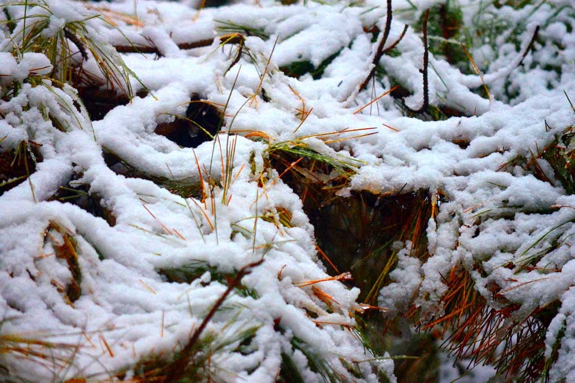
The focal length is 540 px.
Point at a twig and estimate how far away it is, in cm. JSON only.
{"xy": [424, 70], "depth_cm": 57.6}
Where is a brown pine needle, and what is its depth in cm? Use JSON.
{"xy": [263, 75], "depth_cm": 57.2}
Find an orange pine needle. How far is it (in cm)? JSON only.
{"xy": [477, 71], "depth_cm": 63.8}
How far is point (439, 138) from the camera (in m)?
0.55
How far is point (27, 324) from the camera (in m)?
0.37
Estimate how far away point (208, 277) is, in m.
0.42
